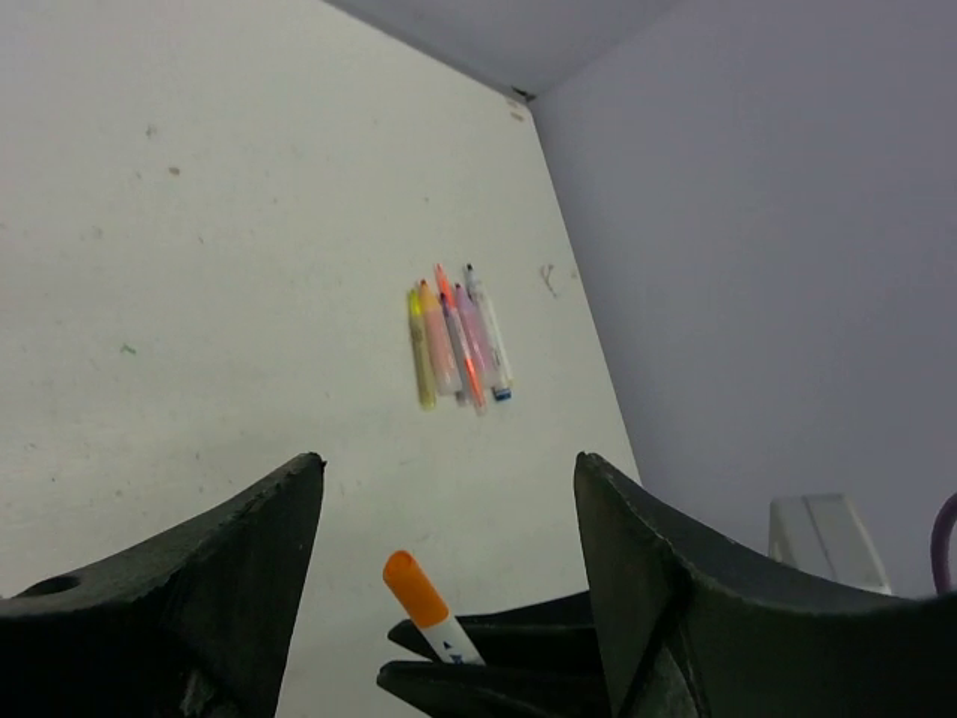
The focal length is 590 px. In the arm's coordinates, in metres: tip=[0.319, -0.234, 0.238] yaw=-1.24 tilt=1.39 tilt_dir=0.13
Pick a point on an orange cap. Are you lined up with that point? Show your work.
Orange cap: pixel (404, 575)
Where the gripper would land if it went straight down: (119, 551)
Gap right in the picture ≈ 0.031 m
Gap up in the picture ≈ -0.021 m
Picture right, in the arm's axes = (cos(yaw), sin(yaw)) = (cos(-1.24), sin(-1.24)) = (0.325, -0.946)
Picture up, in the arm's axes = (-sin(yaw), cos(yaw)) = (0.946, 0.325)
Move = gap right * picture right + gap up * picture up = 0.031 * (0.325, -0.946) + (-0.021) * (0.946, 0.325) = (-0.010, -0.036) m
New position = tip + move = (0.319, -0.234) + (-0.010, -0.036) = (0.309, -0.270) m
Distance to move = sqrt((-0.010)^2 + (-0.036)^2) = 0.037 m
Lined up (within 0.02 m)? 0.037 >= 0.02, so no
